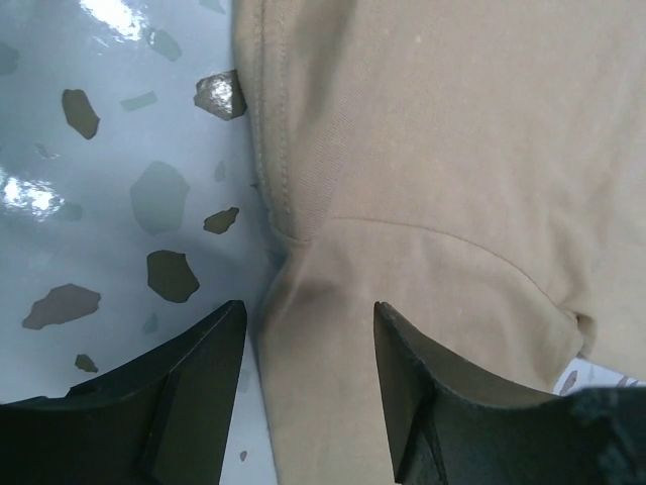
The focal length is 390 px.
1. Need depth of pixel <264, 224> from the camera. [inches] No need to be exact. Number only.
6
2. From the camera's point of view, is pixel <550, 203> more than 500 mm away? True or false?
false
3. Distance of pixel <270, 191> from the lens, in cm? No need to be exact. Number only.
14
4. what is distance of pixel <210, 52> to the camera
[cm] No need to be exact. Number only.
12
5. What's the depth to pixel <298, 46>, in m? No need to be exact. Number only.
0.13
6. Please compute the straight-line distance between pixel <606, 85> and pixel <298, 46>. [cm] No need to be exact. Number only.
17
